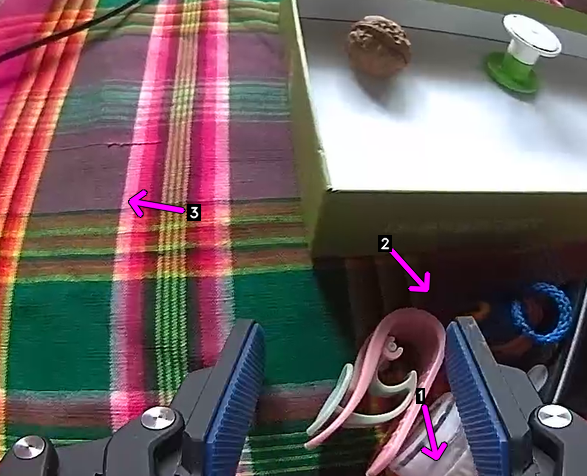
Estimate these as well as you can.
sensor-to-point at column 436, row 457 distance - 10.1 cm
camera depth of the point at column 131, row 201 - 15.5 cm
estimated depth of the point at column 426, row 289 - 14.9 cm
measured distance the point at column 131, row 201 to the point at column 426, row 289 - 10.7 cm
